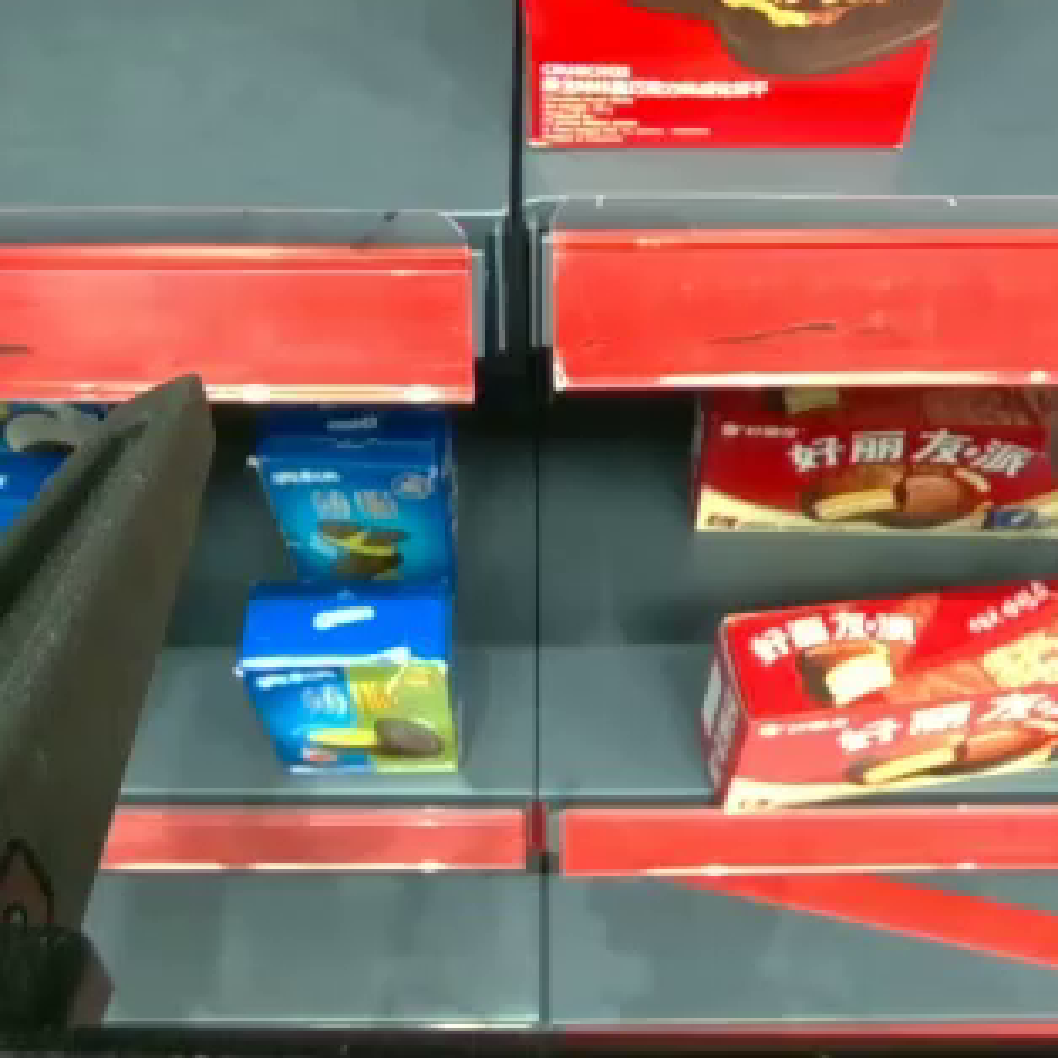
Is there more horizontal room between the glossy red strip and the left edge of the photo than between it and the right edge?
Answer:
yes
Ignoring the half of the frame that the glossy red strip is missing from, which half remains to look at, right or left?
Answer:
right
